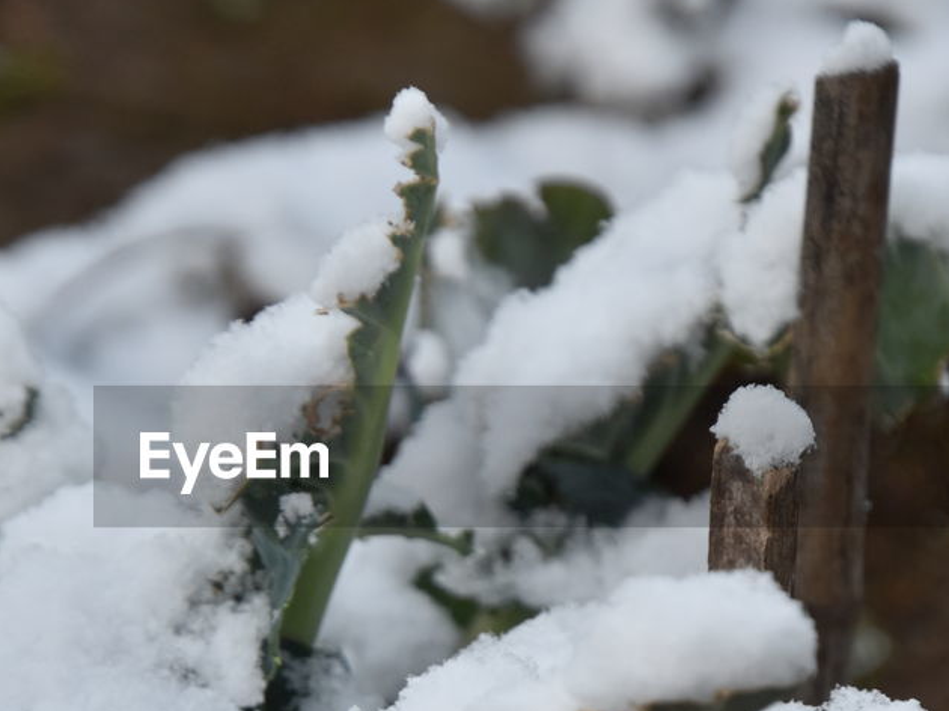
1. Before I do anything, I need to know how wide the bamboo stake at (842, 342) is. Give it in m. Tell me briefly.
Around 0.021 m, I'd say.
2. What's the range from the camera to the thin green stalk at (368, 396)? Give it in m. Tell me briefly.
Looks like 0.723 m.
